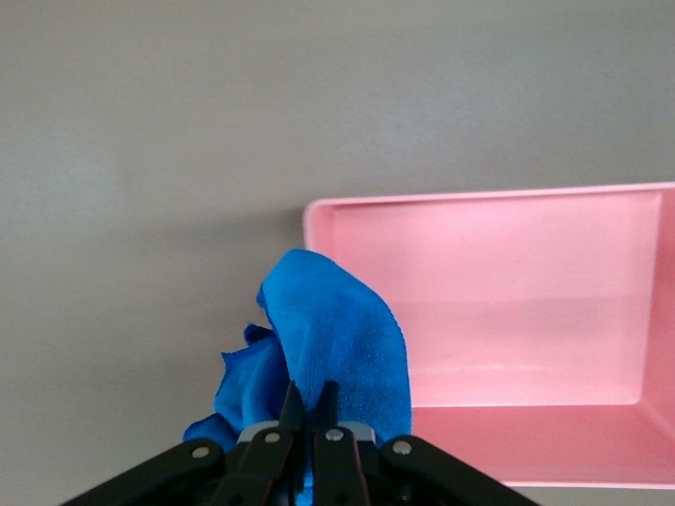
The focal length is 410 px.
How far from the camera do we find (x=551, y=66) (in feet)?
1.16

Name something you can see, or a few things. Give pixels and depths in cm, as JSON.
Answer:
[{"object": "wad", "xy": [338, 337], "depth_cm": 15.8}]

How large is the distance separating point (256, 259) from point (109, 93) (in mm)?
212

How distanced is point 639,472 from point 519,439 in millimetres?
92

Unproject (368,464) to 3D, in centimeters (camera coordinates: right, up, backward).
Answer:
(0.8, -5.7, -11.1)

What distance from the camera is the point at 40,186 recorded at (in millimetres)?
413

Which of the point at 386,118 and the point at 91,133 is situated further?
the point at 91,133

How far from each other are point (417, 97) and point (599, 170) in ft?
0.59

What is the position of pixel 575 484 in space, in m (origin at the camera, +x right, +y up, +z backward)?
(0.193, -0.189, -0.331)

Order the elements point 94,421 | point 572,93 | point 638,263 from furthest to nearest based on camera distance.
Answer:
point 94,421, point 638,263, point 572,93

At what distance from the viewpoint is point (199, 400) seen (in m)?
0.45

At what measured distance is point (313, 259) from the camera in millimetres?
188

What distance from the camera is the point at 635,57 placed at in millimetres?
346

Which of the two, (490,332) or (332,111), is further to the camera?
(490,332)

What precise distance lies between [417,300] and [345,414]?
0.26 metres

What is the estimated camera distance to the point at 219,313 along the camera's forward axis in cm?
42.8

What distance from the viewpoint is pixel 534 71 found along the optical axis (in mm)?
354

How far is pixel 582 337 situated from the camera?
1.323 feet
